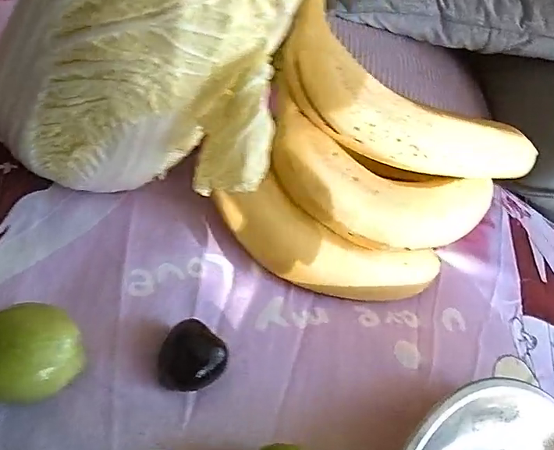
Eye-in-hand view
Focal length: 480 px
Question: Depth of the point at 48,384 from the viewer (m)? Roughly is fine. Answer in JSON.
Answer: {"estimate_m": 0.16}

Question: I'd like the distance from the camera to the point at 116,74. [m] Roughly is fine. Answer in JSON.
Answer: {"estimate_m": 0.16}

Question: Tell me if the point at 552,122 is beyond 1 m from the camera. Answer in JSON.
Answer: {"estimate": false}

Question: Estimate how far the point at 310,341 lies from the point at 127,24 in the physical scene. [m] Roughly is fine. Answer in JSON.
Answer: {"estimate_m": 0.17}

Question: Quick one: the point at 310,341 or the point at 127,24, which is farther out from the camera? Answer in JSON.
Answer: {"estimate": "point at 310,341"}

